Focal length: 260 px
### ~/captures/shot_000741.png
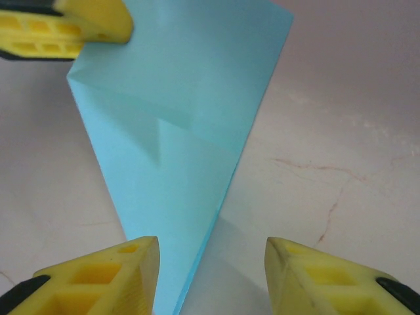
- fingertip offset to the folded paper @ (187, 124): left 1.5 cm, up 2.0 cm, forward 7.8 cm
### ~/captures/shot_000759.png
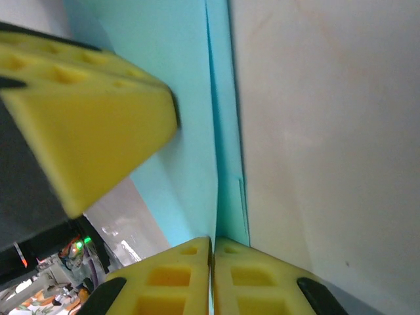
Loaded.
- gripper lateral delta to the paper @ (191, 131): left 0.7 cm
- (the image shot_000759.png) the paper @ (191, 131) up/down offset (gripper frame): up 4.4 cm
